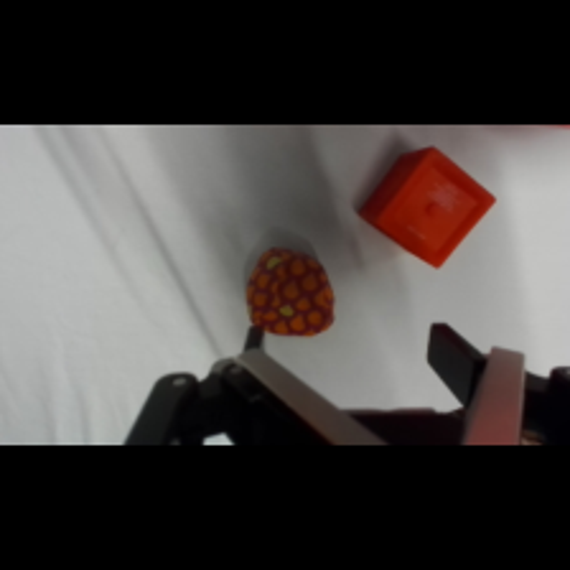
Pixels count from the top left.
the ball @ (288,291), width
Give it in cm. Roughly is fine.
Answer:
Around 6cm
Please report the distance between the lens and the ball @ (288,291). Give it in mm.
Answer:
Around 217mm
